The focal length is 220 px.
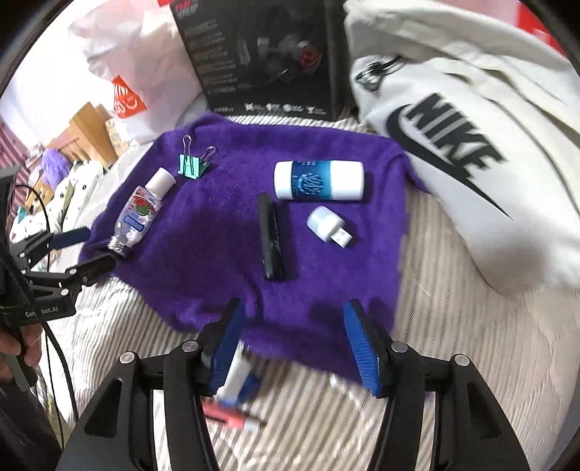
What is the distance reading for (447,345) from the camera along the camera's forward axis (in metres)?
0.136

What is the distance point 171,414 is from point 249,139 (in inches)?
10.44

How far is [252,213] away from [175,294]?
0.107 meters

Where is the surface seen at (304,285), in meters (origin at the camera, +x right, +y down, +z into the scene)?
(0.007, 0.031, 0.173)

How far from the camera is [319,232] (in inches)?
6.90

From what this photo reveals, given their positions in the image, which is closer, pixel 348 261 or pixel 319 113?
pixel 348 261

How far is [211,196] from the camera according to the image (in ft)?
0.750

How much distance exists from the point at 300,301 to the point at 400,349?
0.340 ft

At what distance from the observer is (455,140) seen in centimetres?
12.4

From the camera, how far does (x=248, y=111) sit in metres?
0.297

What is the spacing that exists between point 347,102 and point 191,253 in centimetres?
28.2

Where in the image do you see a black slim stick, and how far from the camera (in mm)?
(271, 237), 176 mm

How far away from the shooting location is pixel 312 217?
0.177 metres

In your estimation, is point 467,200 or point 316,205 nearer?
point 467,200

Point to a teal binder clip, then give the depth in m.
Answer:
(192, 163), 0.239 m

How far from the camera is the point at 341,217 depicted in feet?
0.636

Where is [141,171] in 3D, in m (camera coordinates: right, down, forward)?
(-0.217, -0.106, 0.249)

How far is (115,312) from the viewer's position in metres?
0.191

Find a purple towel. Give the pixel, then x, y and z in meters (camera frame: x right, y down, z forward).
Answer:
(225,232), at (-0.066, -0.013, 0.205)

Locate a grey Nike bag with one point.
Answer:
[471, 152]

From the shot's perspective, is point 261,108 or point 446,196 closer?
point 446,196

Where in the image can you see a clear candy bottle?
[140, 214]

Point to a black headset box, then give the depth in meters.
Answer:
[261,58], 0.206 meters
